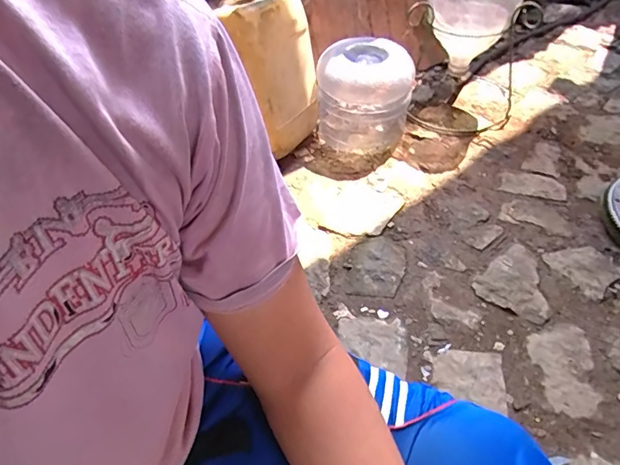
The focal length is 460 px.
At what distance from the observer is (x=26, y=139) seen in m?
0.20

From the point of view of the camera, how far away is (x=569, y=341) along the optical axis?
915mm

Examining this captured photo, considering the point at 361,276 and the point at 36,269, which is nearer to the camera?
the point at 36,269

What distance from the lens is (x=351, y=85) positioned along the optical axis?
1.13 m

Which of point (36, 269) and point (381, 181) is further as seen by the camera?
point (381, 181)

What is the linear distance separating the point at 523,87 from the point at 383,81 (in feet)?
1.97

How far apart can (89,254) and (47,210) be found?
3.4 cm

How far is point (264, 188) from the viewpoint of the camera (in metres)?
0.32

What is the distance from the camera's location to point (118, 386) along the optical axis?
11.45 inches

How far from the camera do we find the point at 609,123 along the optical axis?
1.31 m

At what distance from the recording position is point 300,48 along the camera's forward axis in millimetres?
1172

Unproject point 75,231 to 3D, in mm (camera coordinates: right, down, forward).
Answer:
(-120, 0, 235)

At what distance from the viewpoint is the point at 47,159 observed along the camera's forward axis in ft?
0.69

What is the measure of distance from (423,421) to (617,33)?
1623 millimetres

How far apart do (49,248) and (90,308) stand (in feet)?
0.15

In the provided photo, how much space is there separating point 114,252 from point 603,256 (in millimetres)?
1104

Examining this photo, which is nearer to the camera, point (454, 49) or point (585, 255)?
point (585, 255)

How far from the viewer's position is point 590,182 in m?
1.19

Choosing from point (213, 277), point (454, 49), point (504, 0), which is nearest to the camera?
point (213, 277)

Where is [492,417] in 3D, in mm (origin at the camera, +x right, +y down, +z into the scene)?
(192, 195, 486)

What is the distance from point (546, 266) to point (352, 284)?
0.44m

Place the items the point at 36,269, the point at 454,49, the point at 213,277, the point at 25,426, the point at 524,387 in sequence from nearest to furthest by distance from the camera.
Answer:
1. the point at 36,269
2. the point at 25,426
3. the point at 213,277
4. the point at 524,387
5. the point at 454,49

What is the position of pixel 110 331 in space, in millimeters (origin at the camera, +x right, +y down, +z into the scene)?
(-118, 58, 273)
